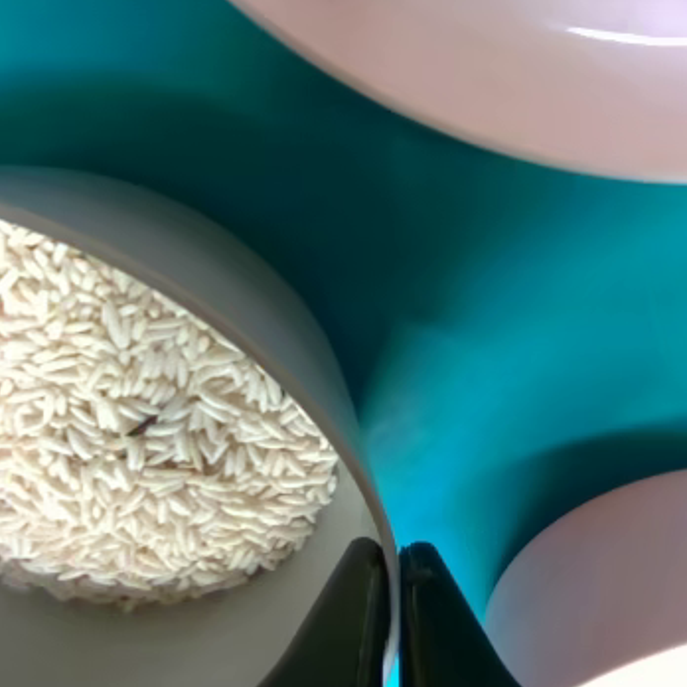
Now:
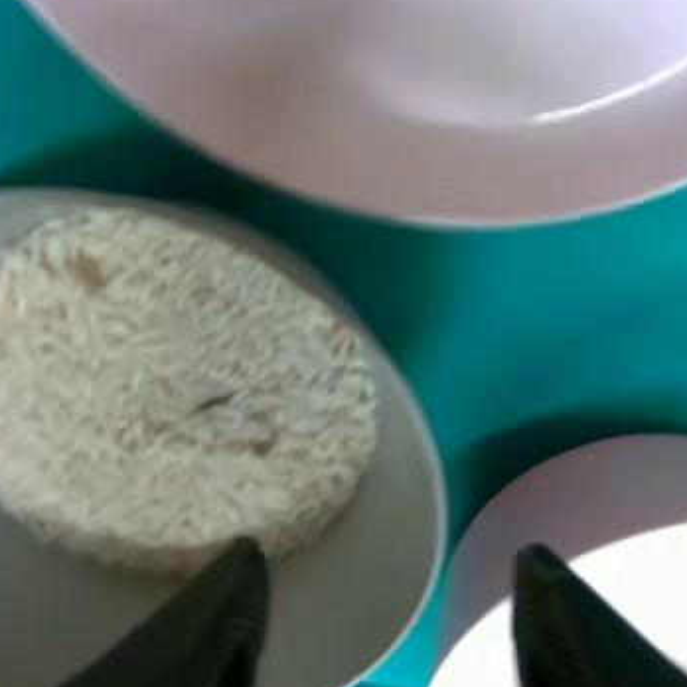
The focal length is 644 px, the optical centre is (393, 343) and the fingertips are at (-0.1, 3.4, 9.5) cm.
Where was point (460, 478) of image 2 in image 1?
[496, 508]
